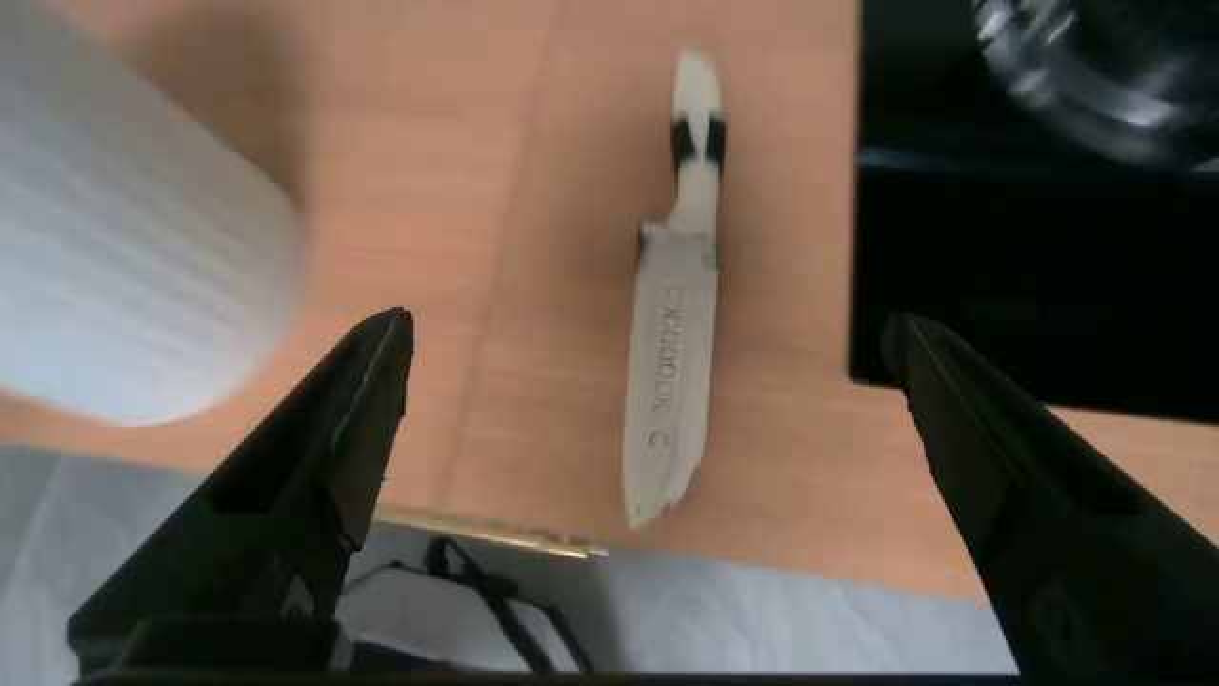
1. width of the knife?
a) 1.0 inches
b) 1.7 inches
b) 1.7 inches
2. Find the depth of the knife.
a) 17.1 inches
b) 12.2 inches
b) 12.2 inches
